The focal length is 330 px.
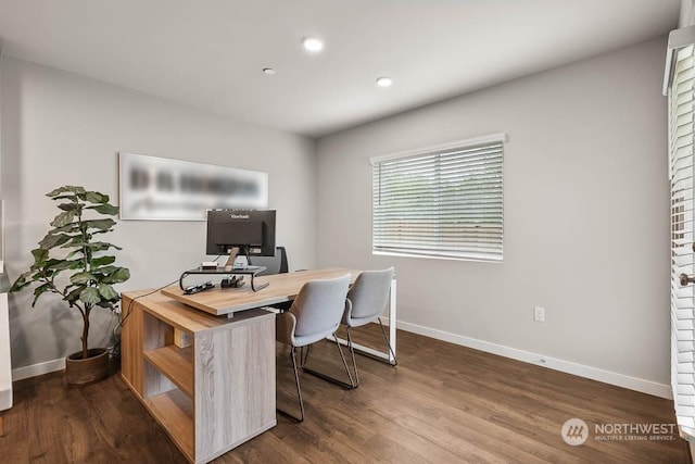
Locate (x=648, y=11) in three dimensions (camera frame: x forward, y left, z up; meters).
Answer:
(1.94, -1.79, 1.31)

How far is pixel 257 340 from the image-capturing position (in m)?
1.83

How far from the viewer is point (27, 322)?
2559 millimetres

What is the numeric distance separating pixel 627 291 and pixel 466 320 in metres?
1.27

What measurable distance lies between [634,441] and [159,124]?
4.30m

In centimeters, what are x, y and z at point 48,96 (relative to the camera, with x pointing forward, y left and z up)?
(262, 240, 109)

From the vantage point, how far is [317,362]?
2.80 m

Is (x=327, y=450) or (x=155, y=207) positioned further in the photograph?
(x=155, y=207)

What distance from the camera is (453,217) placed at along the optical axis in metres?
3.29

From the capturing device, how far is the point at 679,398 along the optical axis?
1.31m

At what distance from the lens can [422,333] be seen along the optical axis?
3.50 m

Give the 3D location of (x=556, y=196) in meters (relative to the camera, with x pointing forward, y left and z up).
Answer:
(2.64, -1.68, 0.29)

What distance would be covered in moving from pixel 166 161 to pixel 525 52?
3.26 m

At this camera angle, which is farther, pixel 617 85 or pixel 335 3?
pixel 617 85

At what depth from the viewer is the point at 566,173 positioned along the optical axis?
258cm

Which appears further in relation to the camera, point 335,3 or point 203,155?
point 203,155

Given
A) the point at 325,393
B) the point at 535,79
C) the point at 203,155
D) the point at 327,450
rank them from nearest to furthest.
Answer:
1. the point at 327,450
2. the point at 325,393
3. the point at 535,79
4. the point at 203,155

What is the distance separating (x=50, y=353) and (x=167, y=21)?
8.88ft

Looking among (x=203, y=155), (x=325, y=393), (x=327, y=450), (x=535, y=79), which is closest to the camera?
(x=327, y=450)

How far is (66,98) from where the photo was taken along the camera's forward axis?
2.71 meters

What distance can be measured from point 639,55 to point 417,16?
1.62m

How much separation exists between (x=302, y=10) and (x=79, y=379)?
2.98 m

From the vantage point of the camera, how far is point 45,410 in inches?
82.0
